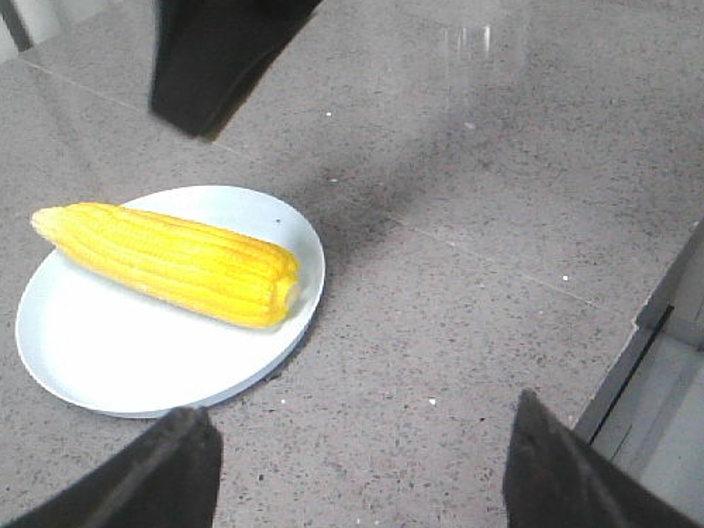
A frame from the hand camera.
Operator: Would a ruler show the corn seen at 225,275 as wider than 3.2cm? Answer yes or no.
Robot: Yes.
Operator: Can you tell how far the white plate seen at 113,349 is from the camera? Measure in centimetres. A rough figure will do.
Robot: Roughly 41cm.
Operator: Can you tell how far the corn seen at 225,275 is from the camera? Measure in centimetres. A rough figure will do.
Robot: Roughly 38cm.
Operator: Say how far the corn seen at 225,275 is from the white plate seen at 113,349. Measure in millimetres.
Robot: Roughly 87mm.
